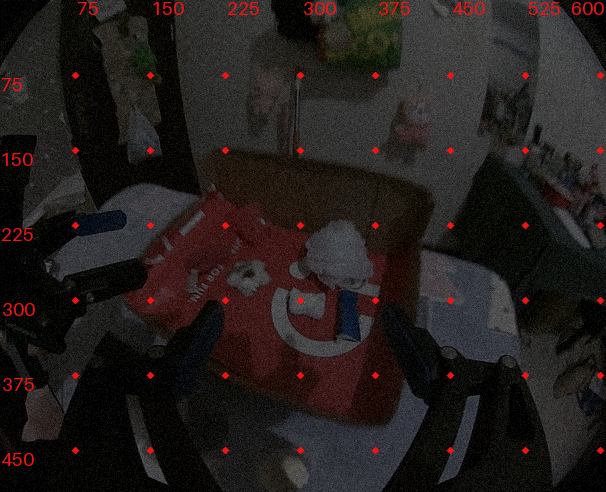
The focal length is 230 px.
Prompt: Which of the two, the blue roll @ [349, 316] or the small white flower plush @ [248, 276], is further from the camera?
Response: Looks like the small white flower plush.

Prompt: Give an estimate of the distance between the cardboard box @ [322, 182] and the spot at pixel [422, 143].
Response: Roughly 83.6 centimeters in a straight line.

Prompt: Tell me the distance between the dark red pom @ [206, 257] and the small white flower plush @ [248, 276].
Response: Close to 6.9 centimeters.

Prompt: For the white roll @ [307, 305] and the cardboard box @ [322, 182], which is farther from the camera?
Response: The cardboard box is deeper.

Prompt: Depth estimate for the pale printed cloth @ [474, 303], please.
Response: I'd estimate 28.5 centimeters.

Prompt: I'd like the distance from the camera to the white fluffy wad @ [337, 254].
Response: About 29.1 centimeters.

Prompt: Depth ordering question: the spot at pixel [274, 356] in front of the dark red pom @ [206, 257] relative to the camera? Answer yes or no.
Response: Yes

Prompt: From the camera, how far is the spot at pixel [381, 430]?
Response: It's 17.9 centimeters away.

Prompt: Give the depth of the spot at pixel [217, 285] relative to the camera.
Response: Somewhere near 32.0 centimeters.

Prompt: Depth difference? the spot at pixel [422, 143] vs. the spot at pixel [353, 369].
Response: by 64.8 centimeters

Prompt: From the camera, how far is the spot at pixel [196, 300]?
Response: 30.0 centimeters or so.

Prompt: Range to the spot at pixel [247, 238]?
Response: Roughly 36.0 centimeters.

